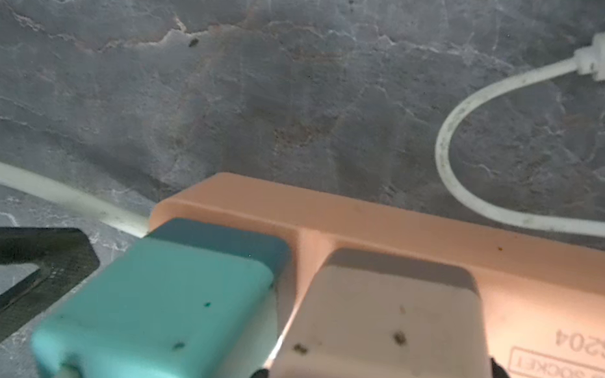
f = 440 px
### Need the closer of pixel (483, 139) and the laptop charger seen at (164, 346) to the camera.
The laptop charger seen at (164, 346)

### closer to camera: pixel (199, 32) or the peach power strip seen at (576, 312)?
The peach power strip seen at (576, 312)

### How much distance lies between the peach power strip seen at (576, 312) and the pink adapter seen at (387, 325), point to point in cm?
5.0 centimeters

### The pink adapter seen at (387, 325) or pixel (561, 43): which one is farther away from the camera?
Pixel (561, 43)

### Is pixel (437, 251) more distant from the camera than 7 centimeters? Answer yes or no.
Yes

### How far is pixel (147, 182) from where the picture was taken in cm?
18.6 centimeters

